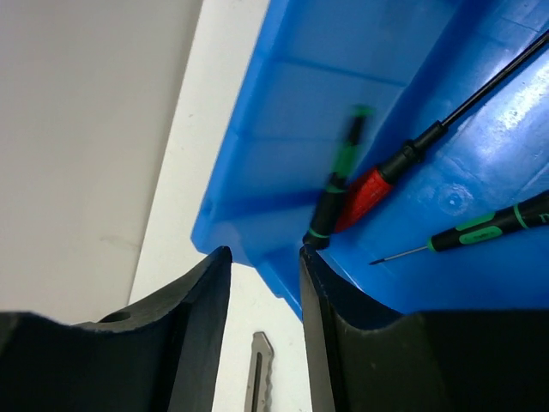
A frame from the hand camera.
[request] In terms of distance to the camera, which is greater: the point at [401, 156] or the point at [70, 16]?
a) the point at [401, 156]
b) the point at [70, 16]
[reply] b
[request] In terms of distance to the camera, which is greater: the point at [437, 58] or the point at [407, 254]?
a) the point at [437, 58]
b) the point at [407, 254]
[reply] b
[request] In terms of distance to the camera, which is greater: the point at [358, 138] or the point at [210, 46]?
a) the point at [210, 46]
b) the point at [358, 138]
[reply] a
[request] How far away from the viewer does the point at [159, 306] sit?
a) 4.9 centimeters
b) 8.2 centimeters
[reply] b
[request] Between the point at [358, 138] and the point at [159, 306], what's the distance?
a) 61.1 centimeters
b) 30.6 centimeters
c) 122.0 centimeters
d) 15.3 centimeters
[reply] d
